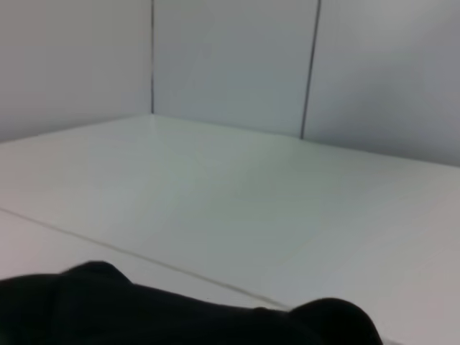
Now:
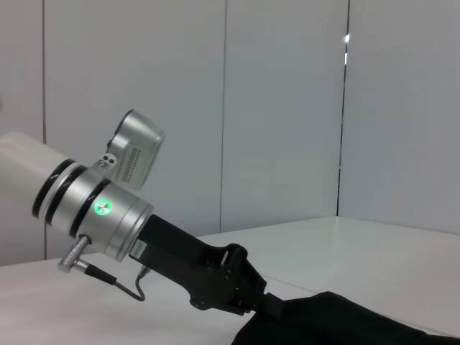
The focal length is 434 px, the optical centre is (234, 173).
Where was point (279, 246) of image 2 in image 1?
[60, 162]
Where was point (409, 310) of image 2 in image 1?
[187, 247]
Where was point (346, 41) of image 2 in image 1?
out of view
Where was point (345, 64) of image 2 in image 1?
out of view
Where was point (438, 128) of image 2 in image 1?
[254, 12]
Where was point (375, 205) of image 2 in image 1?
[190, 100]
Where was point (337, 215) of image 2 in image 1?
[152, 113]
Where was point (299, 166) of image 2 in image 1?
[99, 53]
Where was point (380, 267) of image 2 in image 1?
[176, 183]
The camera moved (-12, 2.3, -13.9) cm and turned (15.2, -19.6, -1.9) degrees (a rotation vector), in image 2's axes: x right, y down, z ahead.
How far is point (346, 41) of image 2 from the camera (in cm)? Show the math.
Match in image 1: out of view, so can't triangulate
Depth by eye ≈ 122.7 cm
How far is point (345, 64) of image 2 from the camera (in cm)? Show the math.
Match in image 1: out of view, so can't triangulate
Depth by eye ≈ 123.3 cm
